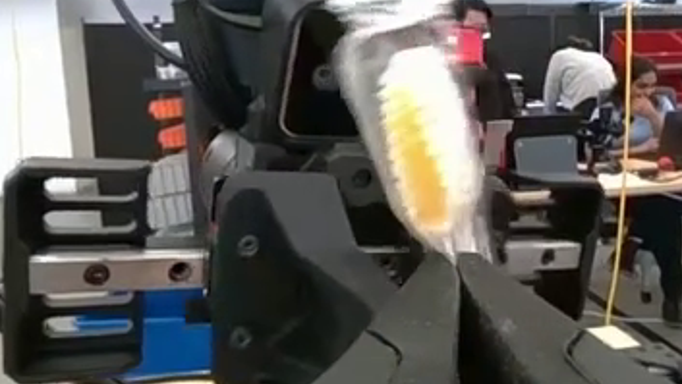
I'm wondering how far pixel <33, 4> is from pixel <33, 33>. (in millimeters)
About 225 millimeters

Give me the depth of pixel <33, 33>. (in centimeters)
About 504.2 centimeters

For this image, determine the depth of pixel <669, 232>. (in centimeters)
About 271.8 centimeters

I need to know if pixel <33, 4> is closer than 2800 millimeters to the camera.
Nope

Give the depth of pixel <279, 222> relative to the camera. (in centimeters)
About 15.5 centimeters

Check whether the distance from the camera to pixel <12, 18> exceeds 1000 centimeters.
Nope

